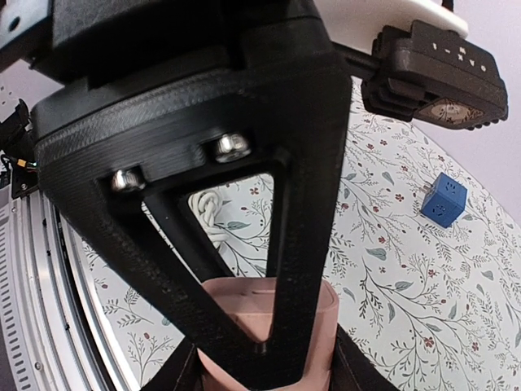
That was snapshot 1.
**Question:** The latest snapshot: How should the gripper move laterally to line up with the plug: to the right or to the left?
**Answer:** right

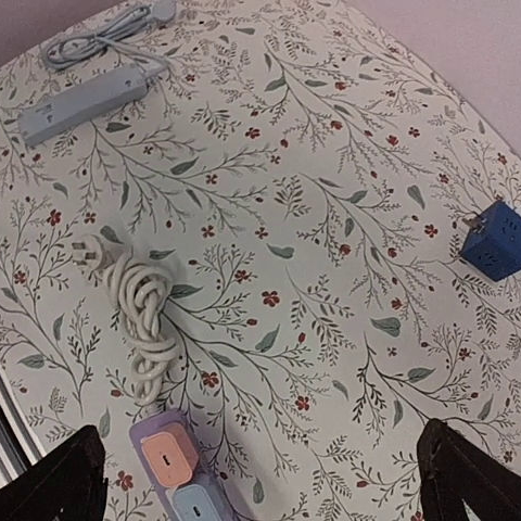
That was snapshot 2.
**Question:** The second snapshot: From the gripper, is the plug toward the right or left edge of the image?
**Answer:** left

